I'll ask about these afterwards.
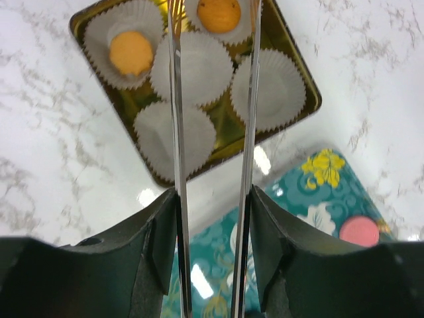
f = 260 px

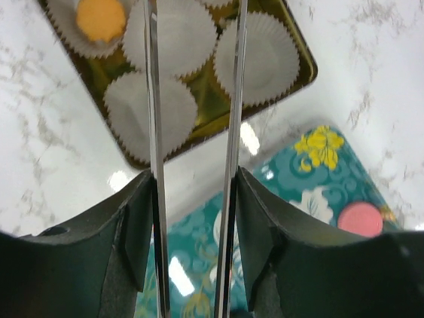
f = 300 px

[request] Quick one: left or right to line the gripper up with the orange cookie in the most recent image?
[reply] Left.
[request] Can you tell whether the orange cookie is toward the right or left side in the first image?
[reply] Left.
